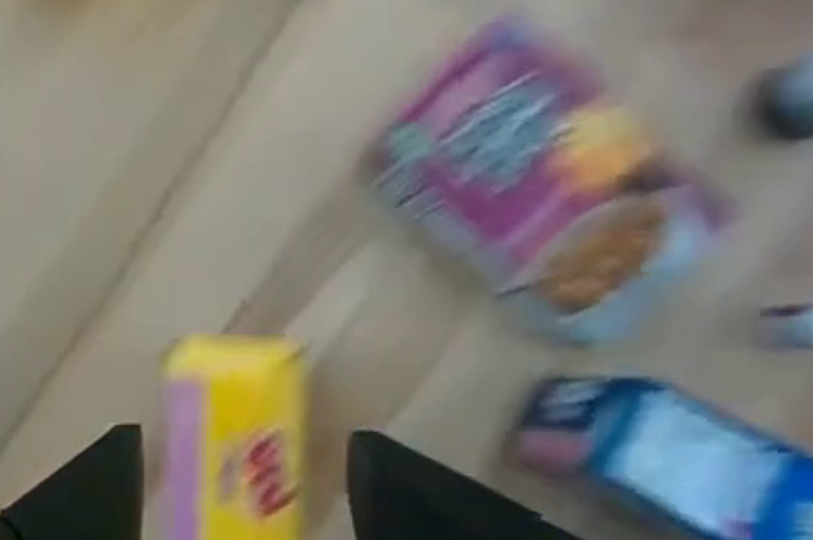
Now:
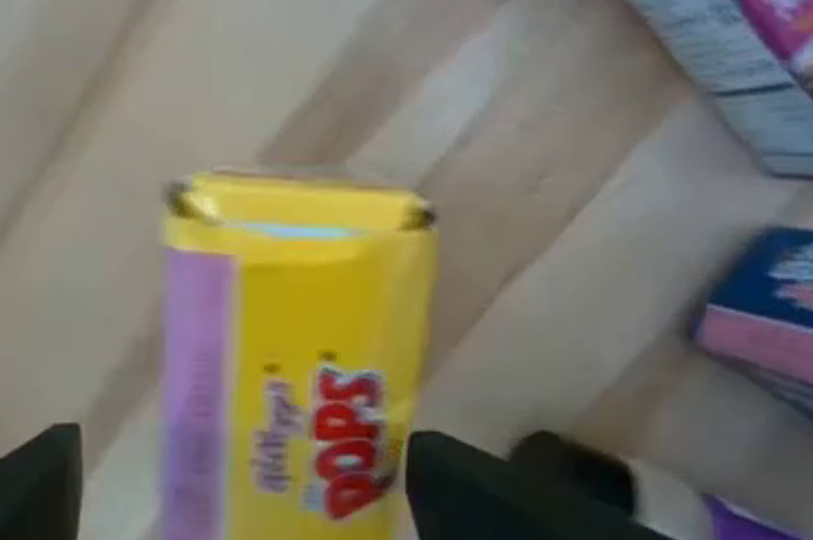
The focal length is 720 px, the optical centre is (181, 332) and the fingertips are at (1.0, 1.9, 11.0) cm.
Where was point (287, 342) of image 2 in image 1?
[233, 421]
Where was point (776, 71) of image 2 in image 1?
[516, 281]
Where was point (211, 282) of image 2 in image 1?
[193, 392]
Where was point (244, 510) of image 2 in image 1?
[212, 518]
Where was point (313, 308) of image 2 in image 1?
[245, 403]
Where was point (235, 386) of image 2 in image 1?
[206, 447]
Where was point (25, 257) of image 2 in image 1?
[57, 405]
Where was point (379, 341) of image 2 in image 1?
[281, 418]
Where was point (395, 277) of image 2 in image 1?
[285, 386]
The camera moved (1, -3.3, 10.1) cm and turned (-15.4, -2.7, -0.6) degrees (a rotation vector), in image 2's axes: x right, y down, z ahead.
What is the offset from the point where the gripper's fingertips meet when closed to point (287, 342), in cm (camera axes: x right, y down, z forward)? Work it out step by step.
In image 1: (233, 421)
Lens distortion: small
With the camera's turn undone = (233, 421) rotated by (15.4, 2.7, 0.6) degrees = (268, 227)
Disparity in y = 227 − 342 = -115 px
Pixels from centre = 227 − 332 = -105 px
Depth = (focal length × move down − pixels from centre × move ahead) / disparity = (720 × (-3.3) − (-105) × 10.1) / (-115) = (-2376 − (-1060.5)) / (-115) = -1315.5 / (-115) = 11.4 cm
Right of the camera = (x − centre x) × depth / focal length = (287 − 181) × 11.4 / 720 = 1.7 cm
Down from the camera = (y − centre y) × depth / focal length = (342 − 332) × 11.4 / 720 = 0.2 cm
Offset = (right, down, depth) − fingertips = (1.7, 0.2, 11.4) − (1.0, 1.9, 11.0) = (0.7, -1.7, 0.4) cm
Between the fingers? maybe
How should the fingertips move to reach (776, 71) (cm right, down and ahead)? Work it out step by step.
In image 1: (516, 281)
Lens distortion: small
With the camera's turn undone = (516, 281) rotated by (15.4, 2.7, 0.6) degrees = (581, 78)
Disparity in x = 581 − 776 = -195 px
Pixels from centre = 581 − 181 = 400 px
Depth = (focal length × move right − pixels from centre × move ahead) / disparity = (720 × 1 − 400 × 10.1) / (-195) = (720 − 4040) / (-195) = -3320 / (-195) = 17.0 cm
Right of the camera ≈ 14.3 cm
Down from the camera ≈ -6.3 cm
Offset = (right, down, depth) − fingertips = (14.3, -6.3, 17.0) − (1.0, 1.9, 11.0) = (13.3, -8.2, 6.0) cm
Between the fingers? no
